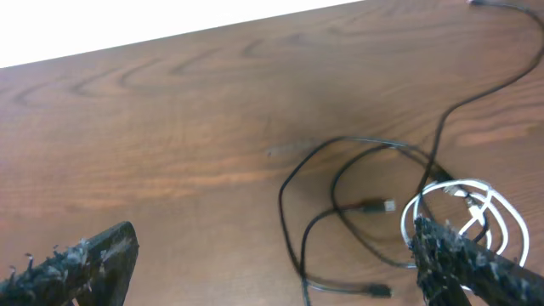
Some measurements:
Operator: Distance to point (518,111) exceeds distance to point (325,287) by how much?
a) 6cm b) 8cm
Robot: b)
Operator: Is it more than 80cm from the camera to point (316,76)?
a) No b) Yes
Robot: a)
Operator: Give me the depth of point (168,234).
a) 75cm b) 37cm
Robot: b)
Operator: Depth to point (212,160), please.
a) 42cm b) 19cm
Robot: a)
